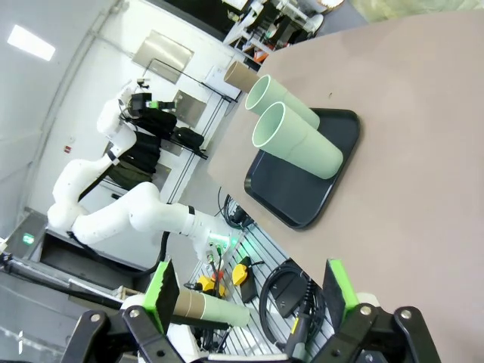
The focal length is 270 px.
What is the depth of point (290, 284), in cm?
66.7
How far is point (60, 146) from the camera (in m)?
3.57
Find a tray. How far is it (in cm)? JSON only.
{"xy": [302, 182], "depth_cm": 57.5}
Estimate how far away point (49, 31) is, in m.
2.09
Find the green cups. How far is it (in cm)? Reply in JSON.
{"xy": [291, 139], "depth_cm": 42.8}
